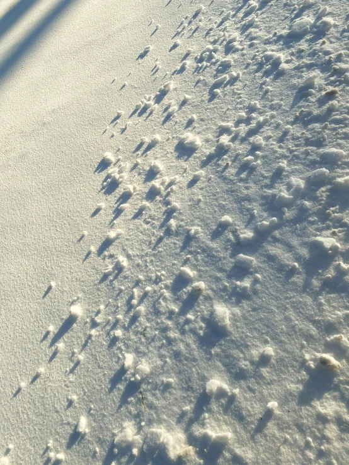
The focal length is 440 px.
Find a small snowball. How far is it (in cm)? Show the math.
Location: (220, 318)
Edges: (218, 305), (222, 331)
Size in the image = sqrt((222 - 218)^2 + (331 - 305)^2) = 26 px
Physical size ≈ 6.5 cm
Depth = focal length * physical size / size in the image = 440 * 6.5 / 26 = 110.0 cm
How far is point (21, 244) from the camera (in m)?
1.47
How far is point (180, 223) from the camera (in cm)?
130.1
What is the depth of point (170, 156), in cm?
147.1
